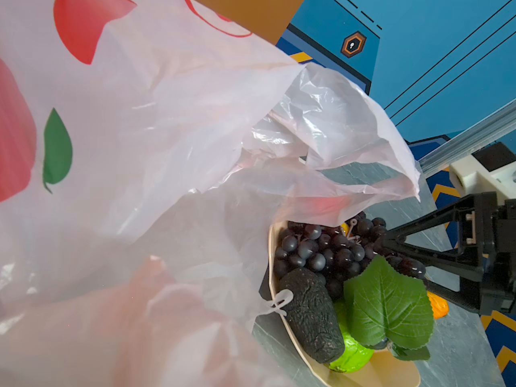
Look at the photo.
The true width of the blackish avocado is 0.05 meters.
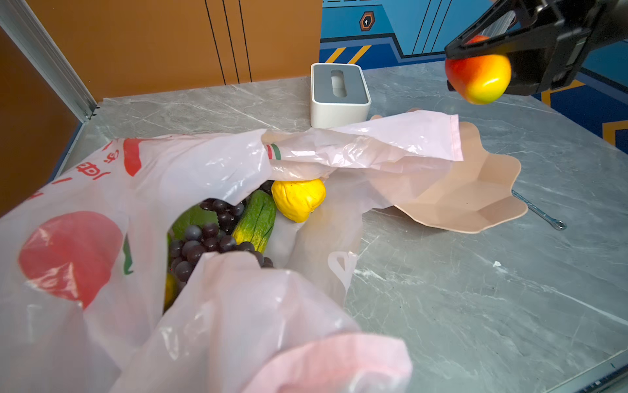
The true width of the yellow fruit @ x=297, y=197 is 0.07 meters.
